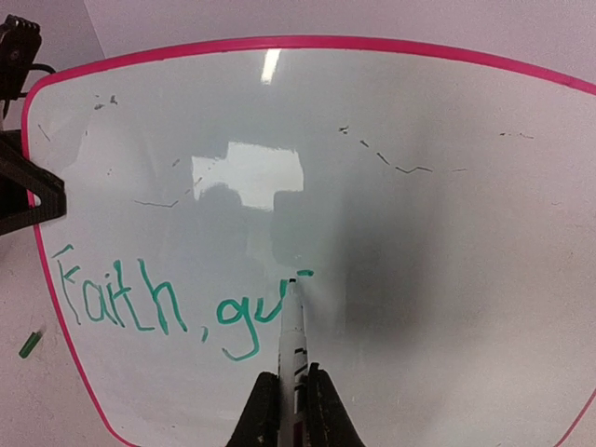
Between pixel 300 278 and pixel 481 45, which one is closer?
pixel 300 278

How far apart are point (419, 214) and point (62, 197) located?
7.23 inches

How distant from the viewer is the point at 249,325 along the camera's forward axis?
15.9 cm

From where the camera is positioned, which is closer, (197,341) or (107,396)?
(197,341)

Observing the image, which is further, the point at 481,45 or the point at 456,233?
the point at 481,45

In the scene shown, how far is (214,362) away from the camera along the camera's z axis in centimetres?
17.0

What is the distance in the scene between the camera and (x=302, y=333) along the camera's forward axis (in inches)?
4.37

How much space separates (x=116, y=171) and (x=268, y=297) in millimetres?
98

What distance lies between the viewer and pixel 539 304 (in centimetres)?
13.9

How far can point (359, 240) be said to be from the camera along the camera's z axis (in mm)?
139

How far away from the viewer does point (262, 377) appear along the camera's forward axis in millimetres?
83

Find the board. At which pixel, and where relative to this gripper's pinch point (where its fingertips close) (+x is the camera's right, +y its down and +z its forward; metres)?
(447, 233), offset (0.069, -0.047, 0.040)

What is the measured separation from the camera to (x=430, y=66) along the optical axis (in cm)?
11.3

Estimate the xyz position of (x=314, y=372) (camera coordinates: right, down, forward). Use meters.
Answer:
(0.007, 0.042, 0.084)

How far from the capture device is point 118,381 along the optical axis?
0.620 feet

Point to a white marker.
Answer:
(294,326)

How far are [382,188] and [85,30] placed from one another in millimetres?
836

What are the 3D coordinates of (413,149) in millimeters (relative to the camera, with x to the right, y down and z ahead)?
(51, -32, 125)

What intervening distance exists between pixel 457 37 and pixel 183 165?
431 mm
